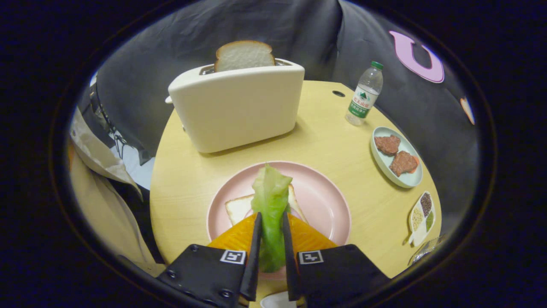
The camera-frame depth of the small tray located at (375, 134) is 29.7 centimetres.
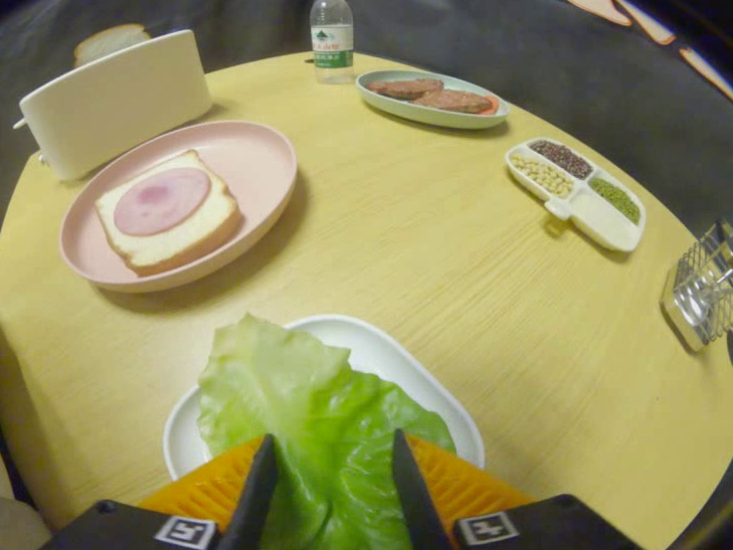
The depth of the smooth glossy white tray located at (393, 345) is 18.3 centimetres.
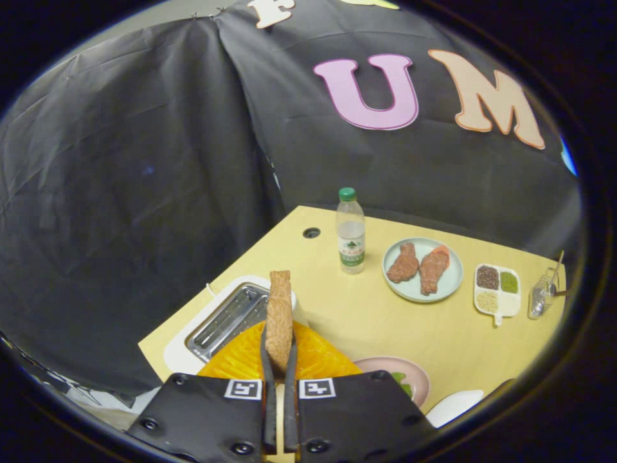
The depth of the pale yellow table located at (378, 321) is 36.3 centimetres.
